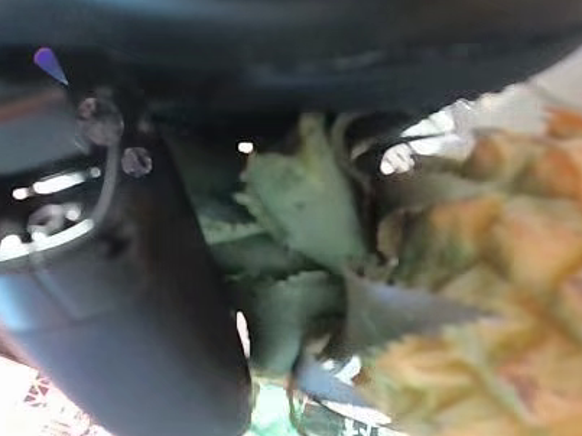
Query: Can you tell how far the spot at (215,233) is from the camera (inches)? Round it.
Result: about 3 inches
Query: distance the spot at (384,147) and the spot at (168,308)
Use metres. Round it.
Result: about 0.04 metres
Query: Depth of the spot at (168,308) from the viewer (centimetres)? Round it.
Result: about 6 centimetres
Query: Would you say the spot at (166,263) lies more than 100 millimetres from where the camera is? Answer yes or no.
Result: no
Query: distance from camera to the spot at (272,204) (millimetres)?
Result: about 69 millimetres
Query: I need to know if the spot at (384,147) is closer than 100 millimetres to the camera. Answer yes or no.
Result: yes
